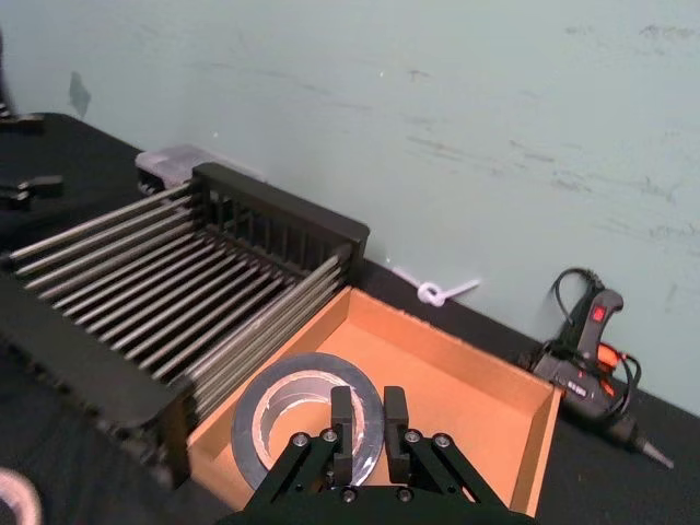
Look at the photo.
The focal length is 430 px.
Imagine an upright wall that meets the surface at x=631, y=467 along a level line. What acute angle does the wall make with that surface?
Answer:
90 deg.
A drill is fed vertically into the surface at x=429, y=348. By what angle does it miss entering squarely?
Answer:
87 deg.
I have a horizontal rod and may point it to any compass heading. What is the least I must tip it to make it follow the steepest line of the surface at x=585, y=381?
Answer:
40 deg.
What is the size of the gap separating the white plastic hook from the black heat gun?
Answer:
7.1 cm.
